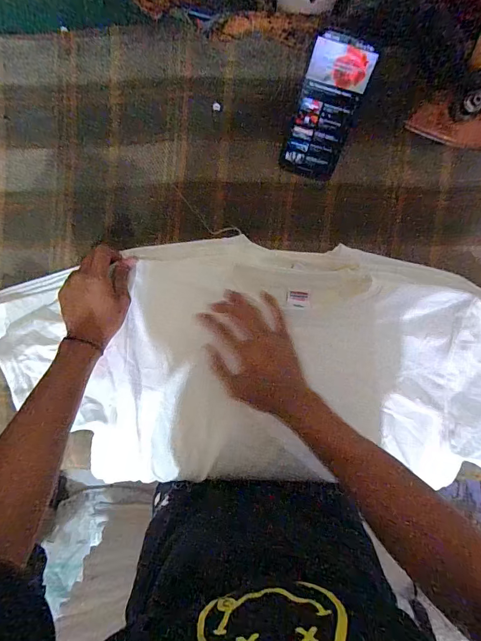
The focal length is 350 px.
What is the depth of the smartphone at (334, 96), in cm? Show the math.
Edge pixels: (351, 35), (304, 176)
Actual size parallel to the image plane ≈ 19.3 cm
Size in the image = sqrt((351 - 304)^2 + (176 - 35)^2) = 149 px
Distance from the camera = focal length * actual size / size in the image = 350 * 19.3 / 149 = 45.3 cm
